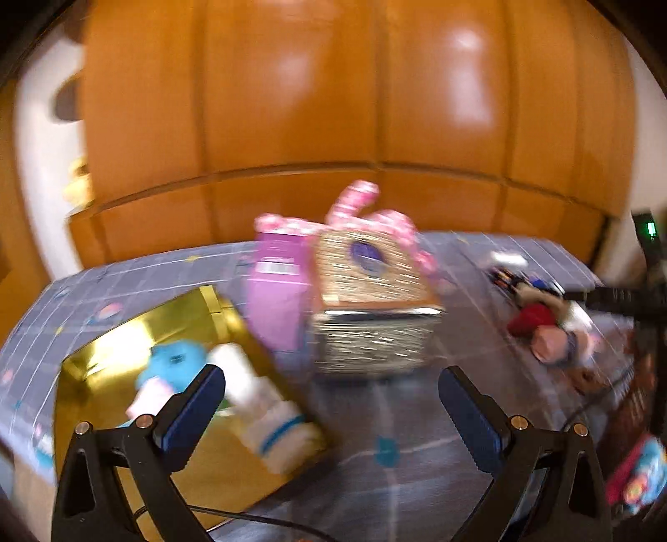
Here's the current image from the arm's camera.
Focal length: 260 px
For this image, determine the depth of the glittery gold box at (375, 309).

The estimated depth of the glittery gold box at (375, 309) from the camera is 20.6 cm.

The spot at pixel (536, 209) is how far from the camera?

The spot at pixel (536, 209) sits 60.1 cm from the camera.

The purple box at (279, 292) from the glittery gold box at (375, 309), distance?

The direct distance between the purple box at (279, 292) and the glittery gold box at (375, 309) works out to 9.8 cm.

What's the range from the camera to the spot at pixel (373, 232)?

The depth at the spot at pixel (373, 232) is 32.8 cm.

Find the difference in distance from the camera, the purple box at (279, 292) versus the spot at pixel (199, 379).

The camera's distance to the purple box at (279, 292) is greater than its distance to the spot at pixel (199, 379) by 16.0 cm.

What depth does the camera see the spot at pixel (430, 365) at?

The spot at pixel (430, 365) appears at a camera distance of 27.6 cm.

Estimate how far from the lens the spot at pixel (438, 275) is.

The camera sees the spot at pixel (438, 275) at a depth of 44.0 cm.

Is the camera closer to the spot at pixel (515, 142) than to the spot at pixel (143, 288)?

no

